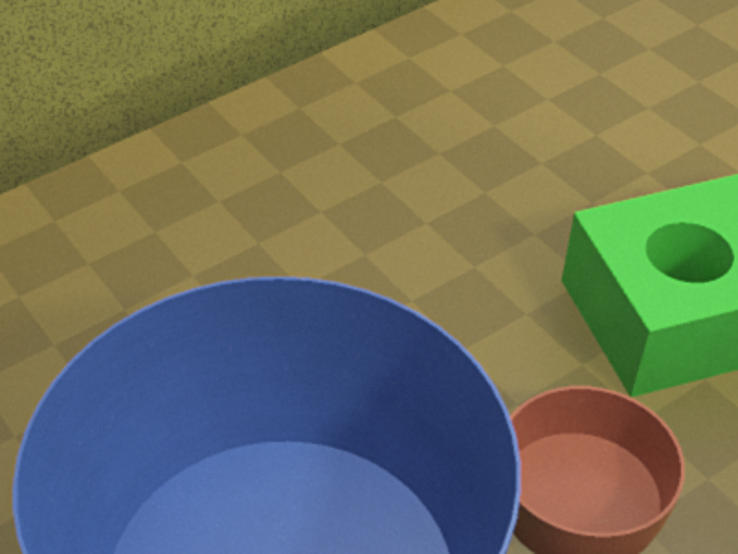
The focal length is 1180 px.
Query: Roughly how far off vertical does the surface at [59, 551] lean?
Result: 11 deg.
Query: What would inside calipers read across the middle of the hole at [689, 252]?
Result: 4.3cm.
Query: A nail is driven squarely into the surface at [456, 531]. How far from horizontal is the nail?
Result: 17 deg.
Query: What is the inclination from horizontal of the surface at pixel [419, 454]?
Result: 75 deg.
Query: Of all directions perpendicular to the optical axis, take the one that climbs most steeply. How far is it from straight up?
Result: 46 deg.
